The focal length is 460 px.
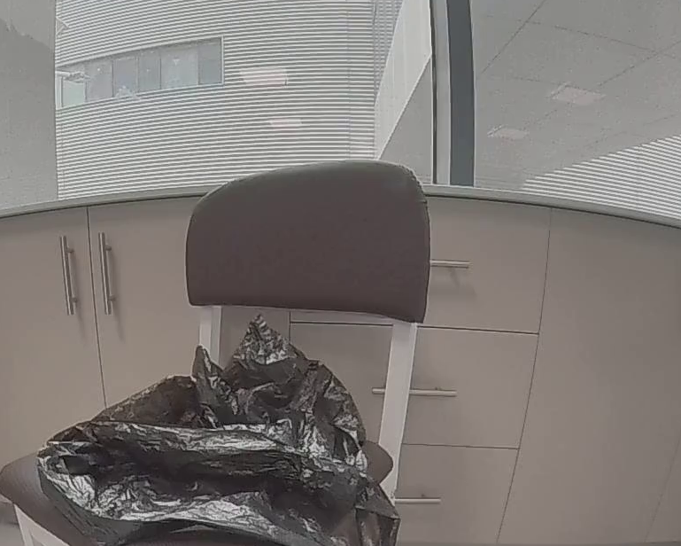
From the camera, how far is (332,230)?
623mm

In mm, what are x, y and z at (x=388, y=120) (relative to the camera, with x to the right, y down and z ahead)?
(138, -430, 1330)

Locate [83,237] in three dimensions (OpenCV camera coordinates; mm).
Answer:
(-463, -87, 779)

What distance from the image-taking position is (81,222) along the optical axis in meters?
0.778

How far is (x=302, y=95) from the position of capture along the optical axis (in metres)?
1.342

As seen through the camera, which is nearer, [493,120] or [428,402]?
[428,402]

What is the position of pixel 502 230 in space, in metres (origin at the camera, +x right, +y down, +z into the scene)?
(0.275, -0.079, 0.801)

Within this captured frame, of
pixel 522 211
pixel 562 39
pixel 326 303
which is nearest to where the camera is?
pixel 326 303

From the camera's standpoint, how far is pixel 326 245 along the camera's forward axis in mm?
625

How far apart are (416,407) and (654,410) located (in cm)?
50.1

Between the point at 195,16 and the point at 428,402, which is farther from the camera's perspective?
the point at 195,16

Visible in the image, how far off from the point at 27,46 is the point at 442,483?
1586mm

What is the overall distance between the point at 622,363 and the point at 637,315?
9.5 cm

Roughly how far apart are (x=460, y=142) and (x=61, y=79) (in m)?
1.208

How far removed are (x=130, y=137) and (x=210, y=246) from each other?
0.846m

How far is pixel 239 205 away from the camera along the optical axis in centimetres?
69.2

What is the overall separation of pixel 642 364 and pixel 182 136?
1.289m

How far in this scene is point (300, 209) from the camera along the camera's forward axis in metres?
0.646

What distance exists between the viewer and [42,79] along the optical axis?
4.059 ft

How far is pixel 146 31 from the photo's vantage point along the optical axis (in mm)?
1321

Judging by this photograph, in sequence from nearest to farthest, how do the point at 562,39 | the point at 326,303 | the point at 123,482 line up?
the point at 123,482 → the point at 326,303 → the point at 562,39

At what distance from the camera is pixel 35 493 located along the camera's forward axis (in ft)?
1.168

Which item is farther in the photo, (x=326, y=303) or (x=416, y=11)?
(x=416, y=11)
